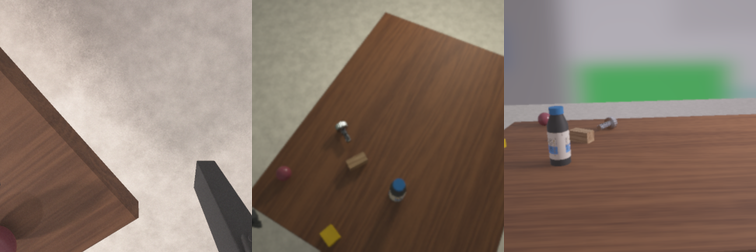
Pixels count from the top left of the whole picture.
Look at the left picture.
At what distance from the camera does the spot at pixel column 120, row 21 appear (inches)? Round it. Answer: 36
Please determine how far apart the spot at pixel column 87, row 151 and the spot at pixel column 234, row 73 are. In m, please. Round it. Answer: 0.83
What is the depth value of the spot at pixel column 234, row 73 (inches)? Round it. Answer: 39
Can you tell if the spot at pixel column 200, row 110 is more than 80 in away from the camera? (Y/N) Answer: N.
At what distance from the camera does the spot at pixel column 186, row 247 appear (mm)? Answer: 1255
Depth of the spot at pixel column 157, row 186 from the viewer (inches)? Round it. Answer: 45
